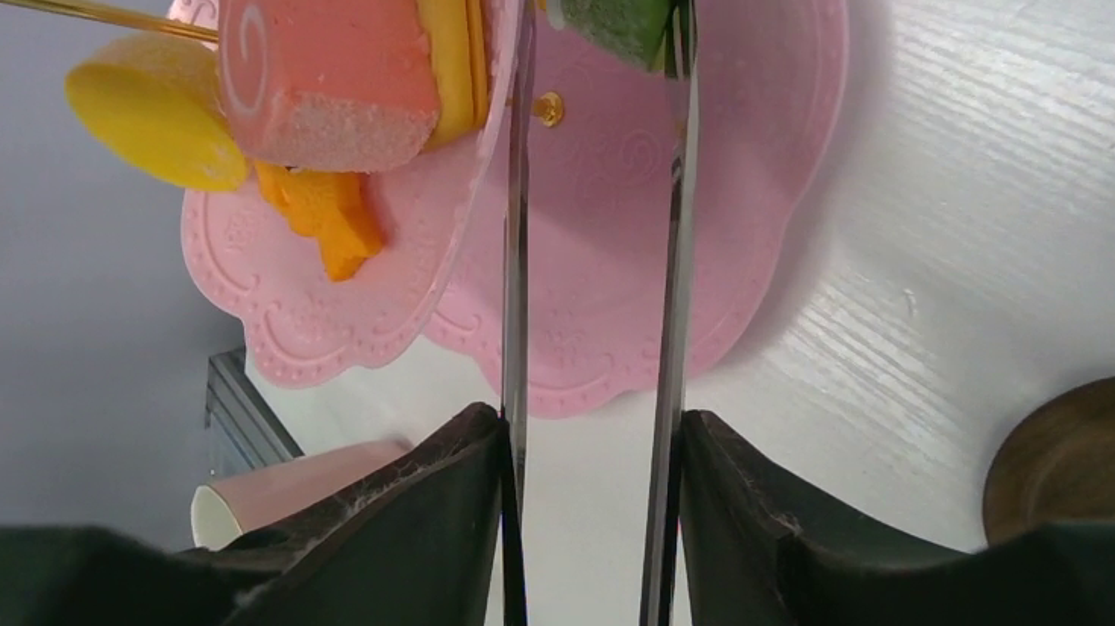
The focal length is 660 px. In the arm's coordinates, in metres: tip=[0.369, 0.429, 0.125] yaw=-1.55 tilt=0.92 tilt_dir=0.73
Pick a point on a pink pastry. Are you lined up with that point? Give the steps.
Pink pastry: pixel (323, 32)
Going straight down, the gripper lands at: (795, 334)
Error right in the image ≈ -0.046 m
Error up in the image ≈ 0.082 m
Image right, in the arm's axes = (cos(yaw), sin(yaw)) = (cos(-1.55), sin(-1.55)) = (0.021, -1.000)
Image up, in the arm's axes = (-sin(yaw), cos(yaw)) = (1.000, 0.021)
Move = error right · image right + error up · image up = -0.046 · (0.021, -1.000) + 0.082 · (1.000, 0.021) = (0.081, 0.048) m
Target = tip + move = (0.369, 0.429) + (0.081, 0.048) = (0.450, 0.477) m
Length of the move = √(0.081² + 0.048²) = 0.094 m
Lined up (within 0.02 m)? 0.094 ≥ 0.02, so no
